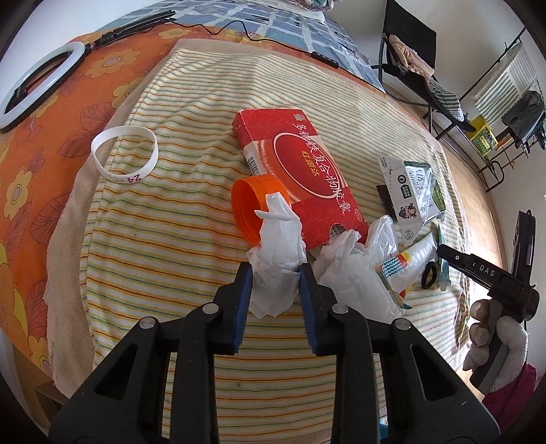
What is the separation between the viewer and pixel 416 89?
0.66m

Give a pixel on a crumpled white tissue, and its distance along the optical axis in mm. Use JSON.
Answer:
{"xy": [278, 259], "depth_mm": 101}

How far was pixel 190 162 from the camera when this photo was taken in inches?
6.31

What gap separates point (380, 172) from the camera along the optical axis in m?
0.24

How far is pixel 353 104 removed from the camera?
0.28 metres

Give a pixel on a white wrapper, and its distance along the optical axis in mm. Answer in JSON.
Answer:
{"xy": [406, 259], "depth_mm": 156}

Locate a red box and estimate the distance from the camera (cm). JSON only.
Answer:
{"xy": [300, 174], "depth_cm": 16.6}

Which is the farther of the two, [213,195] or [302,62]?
[302,62]

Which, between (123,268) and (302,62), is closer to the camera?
(123,268)

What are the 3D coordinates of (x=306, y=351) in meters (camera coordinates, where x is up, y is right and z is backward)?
(-0.103, 0.025, -0.135)

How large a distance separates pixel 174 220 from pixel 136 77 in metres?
0.24

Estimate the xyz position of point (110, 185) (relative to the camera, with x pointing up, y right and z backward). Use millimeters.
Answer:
(24, -131, -130)

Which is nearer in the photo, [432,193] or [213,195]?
[213,195]

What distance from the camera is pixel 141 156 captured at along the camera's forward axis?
0.15 metres

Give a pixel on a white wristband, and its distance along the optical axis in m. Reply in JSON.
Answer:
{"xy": [124, 153], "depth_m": 0.144}

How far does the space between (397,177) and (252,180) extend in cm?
15.5

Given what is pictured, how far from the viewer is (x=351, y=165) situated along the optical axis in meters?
0.22

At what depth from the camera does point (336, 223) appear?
162mm

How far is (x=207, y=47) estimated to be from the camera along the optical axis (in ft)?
0.79

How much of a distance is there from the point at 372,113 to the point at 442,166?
23.2 cm

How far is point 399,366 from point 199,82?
288 mm

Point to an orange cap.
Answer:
[254,208]
